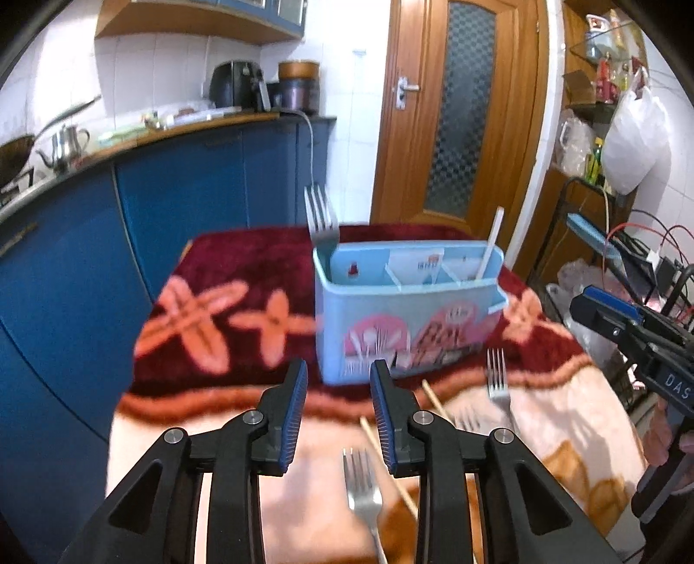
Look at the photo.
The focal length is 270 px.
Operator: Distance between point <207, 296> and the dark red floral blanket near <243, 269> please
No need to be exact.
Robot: 7 cm
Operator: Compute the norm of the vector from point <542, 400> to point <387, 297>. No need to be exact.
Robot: 22 cm
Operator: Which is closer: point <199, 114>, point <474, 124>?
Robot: point <199, 114>
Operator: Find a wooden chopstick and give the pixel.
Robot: <436, 401>
